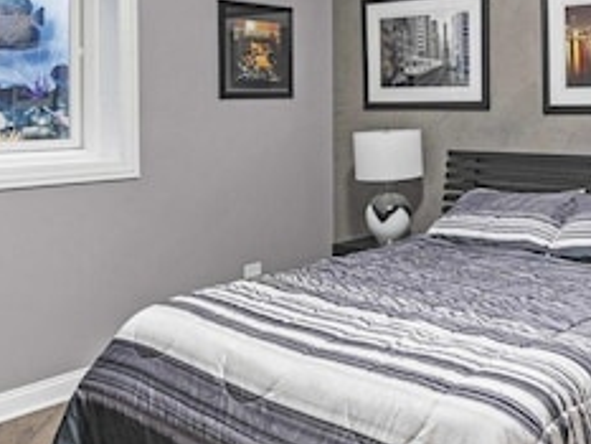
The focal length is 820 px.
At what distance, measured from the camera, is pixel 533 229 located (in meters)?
3.74

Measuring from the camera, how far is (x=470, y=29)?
4547mm

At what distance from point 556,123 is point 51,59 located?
8.57 ft

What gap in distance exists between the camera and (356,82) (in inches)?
205

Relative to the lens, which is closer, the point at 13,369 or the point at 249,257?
the point at 13,369

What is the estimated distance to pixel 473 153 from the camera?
4620 mm

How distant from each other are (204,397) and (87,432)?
0.59m

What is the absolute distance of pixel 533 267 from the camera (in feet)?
11.1

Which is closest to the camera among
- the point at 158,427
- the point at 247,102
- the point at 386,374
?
the point at 386,374

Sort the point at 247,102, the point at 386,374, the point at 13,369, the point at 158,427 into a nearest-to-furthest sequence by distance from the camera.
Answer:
the point at 386,374 < the point at 158,427 < the point at 13,369 < the point at 247,102

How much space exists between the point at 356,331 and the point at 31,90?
2440 mm

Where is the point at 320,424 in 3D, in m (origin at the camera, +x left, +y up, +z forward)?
(-0.08, -0.51, 2.20)

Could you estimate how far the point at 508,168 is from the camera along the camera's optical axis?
4.44m

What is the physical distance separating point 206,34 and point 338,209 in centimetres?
150

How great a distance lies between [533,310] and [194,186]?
239 centimetres

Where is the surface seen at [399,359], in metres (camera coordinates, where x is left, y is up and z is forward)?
(-0.29, -0.37, 2.27)

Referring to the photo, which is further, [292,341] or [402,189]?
[402,189]

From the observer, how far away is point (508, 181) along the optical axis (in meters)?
4.44

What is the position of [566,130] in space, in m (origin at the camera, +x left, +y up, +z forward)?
(-1.45, 0.48, 4.21)

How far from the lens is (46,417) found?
13.2 feet

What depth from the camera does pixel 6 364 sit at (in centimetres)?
401

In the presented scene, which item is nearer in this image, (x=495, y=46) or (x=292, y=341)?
(x=292, y=341)

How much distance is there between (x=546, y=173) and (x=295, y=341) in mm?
2286
